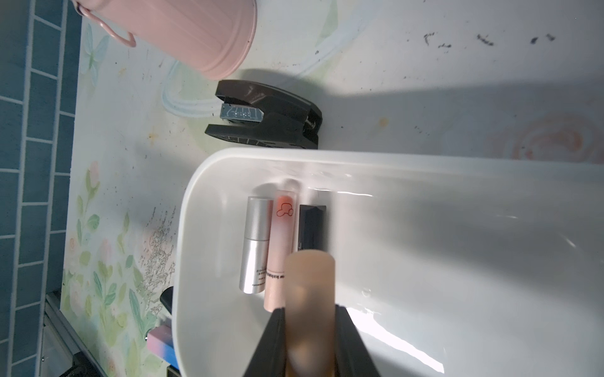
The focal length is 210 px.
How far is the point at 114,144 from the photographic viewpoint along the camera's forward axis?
34.2cm

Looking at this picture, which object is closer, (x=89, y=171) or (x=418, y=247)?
(x=418, y=247)

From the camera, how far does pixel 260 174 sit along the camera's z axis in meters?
0.164

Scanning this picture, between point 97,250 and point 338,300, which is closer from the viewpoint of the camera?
point 338,300

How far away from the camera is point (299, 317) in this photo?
7.6 centimetres

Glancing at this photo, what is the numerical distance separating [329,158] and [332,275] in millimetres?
51

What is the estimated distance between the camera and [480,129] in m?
0.127

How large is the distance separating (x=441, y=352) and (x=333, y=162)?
133mm

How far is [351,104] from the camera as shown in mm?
163

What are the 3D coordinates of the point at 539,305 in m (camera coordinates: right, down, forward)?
(0.126, 0.055, 0.113)

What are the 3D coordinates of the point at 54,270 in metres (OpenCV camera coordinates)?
(-0.581, 0.162, 0.491)

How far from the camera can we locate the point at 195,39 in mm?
177

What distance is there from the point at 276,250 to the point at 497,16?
201mm

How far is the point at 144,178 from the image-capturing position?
0.986ft

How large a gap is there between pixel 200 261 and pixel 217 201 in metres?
0.045

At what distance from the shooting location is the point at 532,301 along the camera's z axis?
4.52 inches
